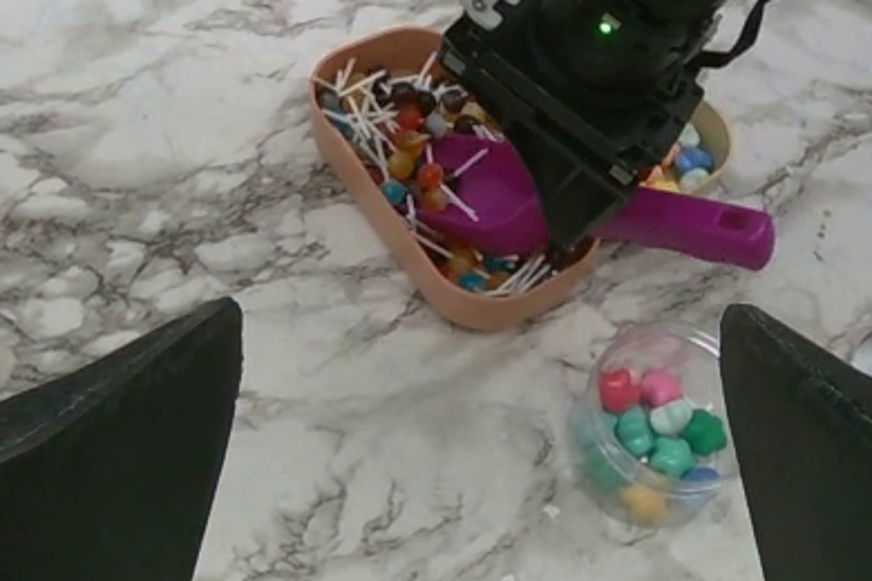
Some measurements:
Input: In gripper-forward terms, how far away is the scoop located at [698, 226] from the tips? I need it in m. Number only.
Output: 0.162
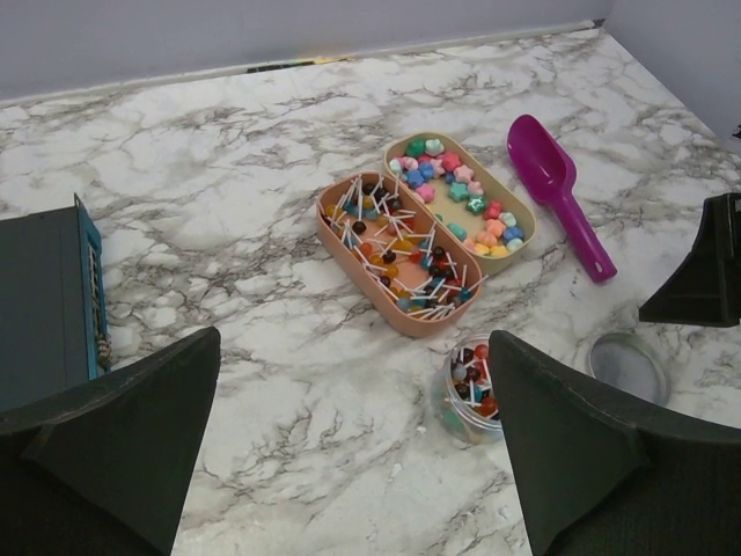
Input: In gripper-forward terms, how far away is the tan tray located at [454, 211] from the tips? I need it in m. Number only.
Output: 0.327
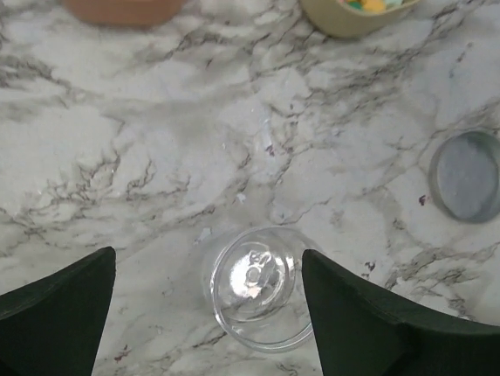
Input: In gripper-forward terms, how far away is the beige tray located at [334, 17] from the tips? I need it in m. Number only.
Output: 0.206
